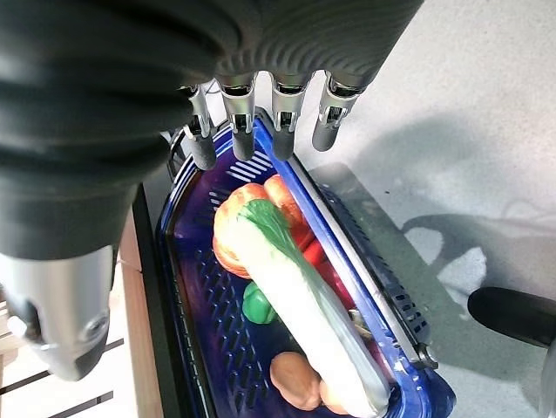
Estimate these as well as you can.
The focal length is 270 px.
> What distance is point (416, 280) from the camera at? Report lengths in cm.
roughly 57.8 cm
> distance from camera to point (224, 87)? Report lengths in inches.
roughly 4.8 in
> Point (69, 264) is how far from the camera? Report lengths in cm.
roughly 5.4 cm
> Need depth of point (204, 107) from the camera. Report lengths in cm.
roughly 13.4 cm
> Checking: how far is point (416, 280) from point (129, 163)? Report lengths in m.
roughly 0.629 m
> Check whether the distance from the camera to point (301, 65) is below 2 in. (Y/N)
N
